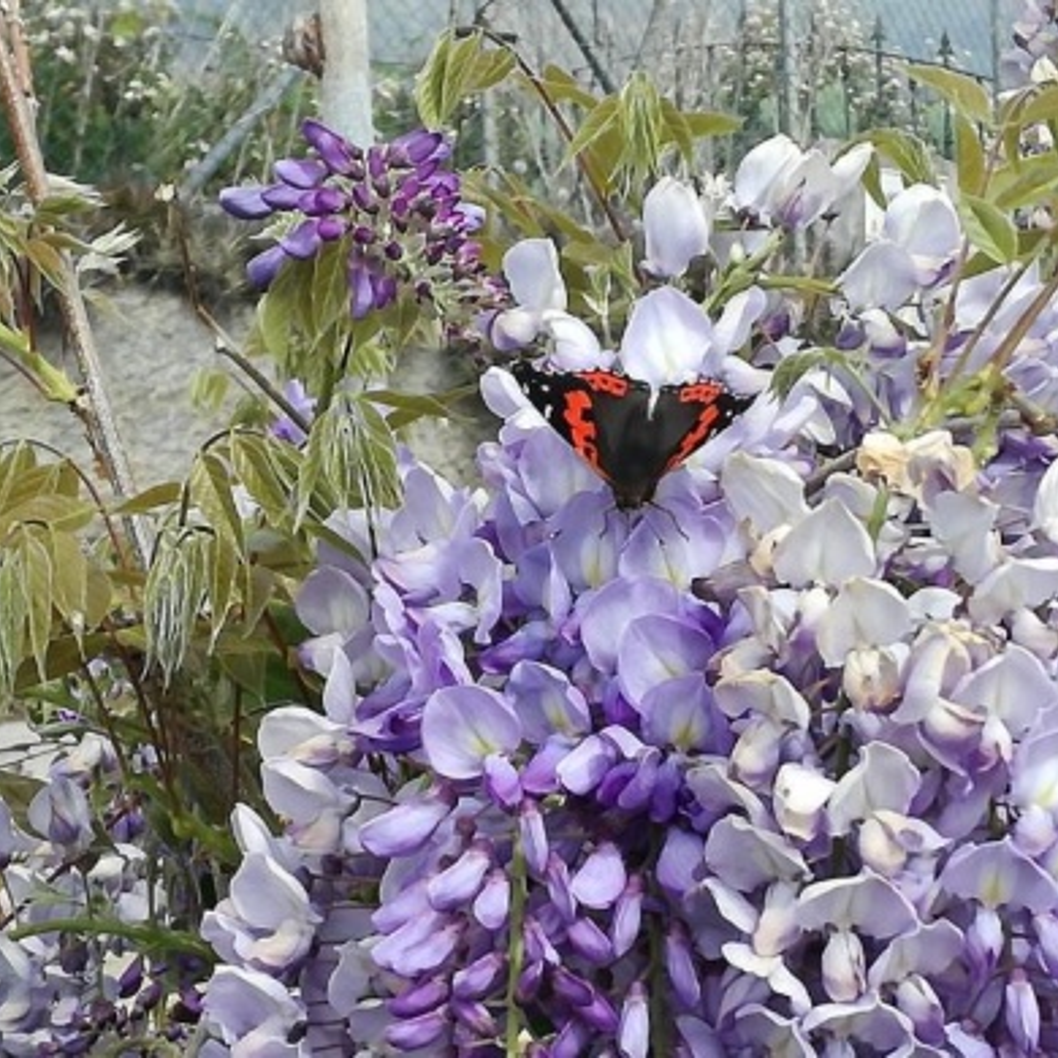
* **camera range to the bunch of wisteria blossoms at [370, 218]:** 86 centimetres
